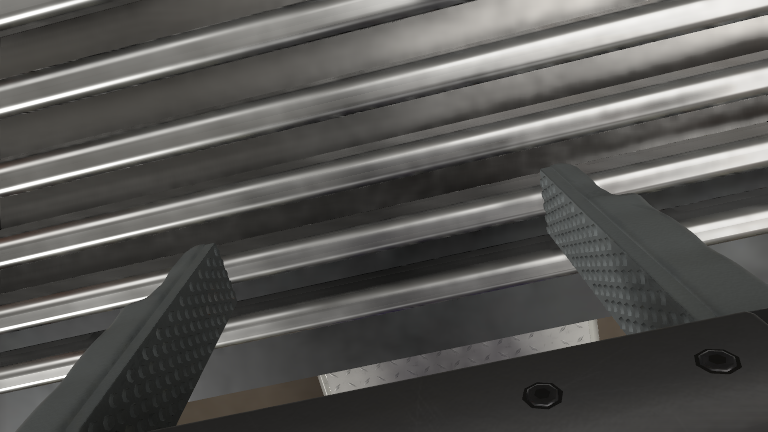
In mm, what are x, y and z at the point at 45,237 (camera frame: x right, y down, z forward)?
(-137, 9, 220)

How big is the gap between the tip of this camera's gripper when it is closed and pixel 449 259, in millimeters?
62

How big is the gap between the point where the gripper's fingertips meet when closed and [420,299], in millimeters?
55

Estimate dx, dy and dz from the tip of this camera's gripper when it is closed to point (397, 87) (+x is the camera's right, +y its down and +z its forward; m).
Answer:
(0.006, -0.055, 0.014)

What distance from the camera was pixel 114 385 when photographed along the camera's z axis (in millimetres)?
115

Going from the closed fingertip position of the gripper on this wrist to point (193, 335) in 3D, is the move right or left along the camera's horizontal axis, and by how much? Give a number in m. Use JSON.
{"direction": "left", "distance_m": 0.054}

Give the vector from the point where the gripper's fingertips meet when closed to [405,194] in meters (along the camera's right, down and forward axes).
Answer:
(0.011, -0.018, 0.068)

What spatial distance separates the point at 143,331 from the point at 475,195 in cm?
13.6

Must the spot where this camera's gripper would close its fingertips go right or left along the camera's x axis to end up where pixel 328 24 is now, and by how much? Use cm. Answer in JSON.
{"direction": "left", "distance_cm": 1.9}

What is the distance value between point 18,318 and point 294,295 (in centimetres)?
11.7

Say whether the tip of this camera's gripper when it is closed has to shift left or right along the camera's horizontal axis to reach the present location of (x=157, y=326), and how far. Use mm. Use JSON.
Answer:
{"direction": "left", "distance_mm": 56}

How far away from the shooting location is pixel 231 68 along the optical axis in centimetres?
23.4

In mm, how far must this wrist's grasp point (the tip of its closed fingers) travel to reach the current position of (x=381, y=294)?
51

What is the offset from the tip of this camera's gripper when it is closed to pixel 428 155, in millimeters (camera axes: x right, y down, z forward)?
(18, -31, 23)

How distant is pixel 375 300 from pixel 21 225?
0.156m

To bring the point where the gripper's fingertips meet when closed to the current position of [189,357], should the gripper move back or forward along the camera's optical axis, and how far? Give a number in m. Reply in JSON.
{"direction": "back", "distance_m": 0.037}

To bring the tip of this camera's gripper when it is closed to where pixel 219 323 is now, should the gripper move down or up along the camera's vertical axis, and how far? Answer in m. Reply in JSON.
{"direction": "down", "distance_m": 0.027}

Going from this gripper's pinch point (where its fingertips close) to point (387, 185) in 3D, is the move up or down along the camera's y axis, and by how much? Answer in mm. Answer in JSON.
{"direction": "up", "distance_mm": 22}

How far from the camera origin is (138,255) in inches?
10.40

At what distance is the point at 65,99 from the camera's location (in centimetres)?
20.2
